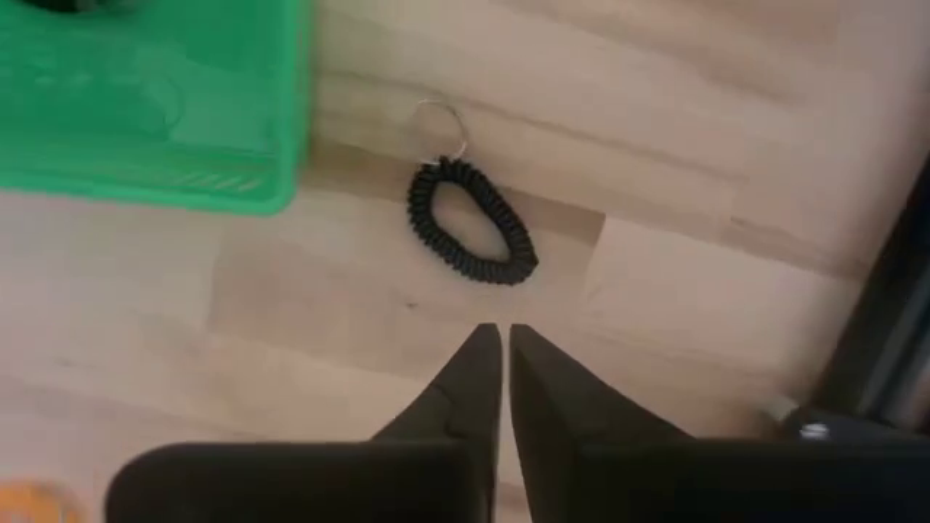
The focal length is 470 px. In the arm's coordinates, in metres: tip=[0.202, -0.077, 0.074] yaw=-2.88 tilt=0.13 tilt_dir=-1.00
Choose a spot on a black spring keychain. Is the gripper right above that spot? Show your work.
Black spring keychain: pixel (471, 220)
Where the gripper would land: (495, 260)
Gap right in the picture ≈ -0.009 m
Gap up in the picture ≈ 0.015 m
Picture right, in the arm's axes = (cos(yaw), sin(yaw)) = (cos(-2.88), sin(-2.88)) = (-0.966, -0.259)
Picture up, in the arm's axes = (-sin(yaw), cos(yaw)) = (0.259, -0.966)
Move = gap right × picture right + gap up × picture up = -0.009 × (-0.966, -0.259) + 0.015 × (0.259, -0.966) = (0.013, -0.012) m
New position = tip + move = (0.202, -0.077) + (0.013, -0.012) = (0.215, -0.089) m
Distance to move = √(0.013² + (-0.012)²) = 0.018 m
Lined up (within 0.02 m)? 0.018 < 0.02, so yes
